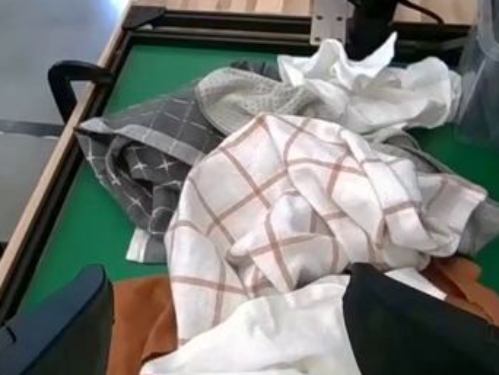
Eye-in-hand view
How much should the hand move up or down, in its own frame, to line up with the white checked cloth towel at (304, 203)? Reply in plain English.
The TCP, moving up or down in gripper coordinates to center on the white checked cloth towel at (304, 203), needs to go 9.4 cm down.

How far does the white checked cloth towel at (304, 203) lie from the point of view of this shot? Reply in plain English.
The range from the camera to the white checked cloth towel at (304, 203) is 44.7 cm.

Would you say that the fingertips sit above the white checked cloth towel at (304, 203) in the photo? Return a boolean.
False.

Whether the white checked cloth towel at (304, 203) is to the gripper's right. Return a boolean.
true

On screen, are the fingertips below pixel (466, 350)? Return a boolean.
False.

